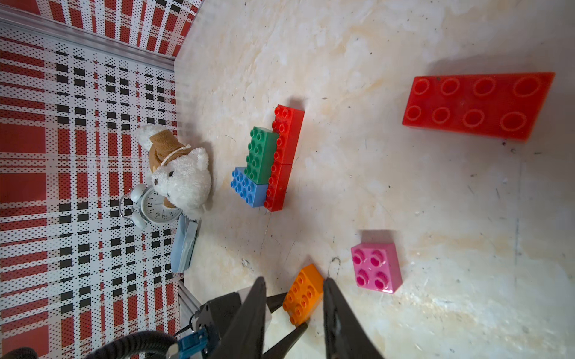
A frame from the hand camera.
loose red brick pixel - (475, 105)
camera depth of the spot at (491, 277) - 130 mm.
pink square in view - True.
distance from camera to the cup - Not visible.
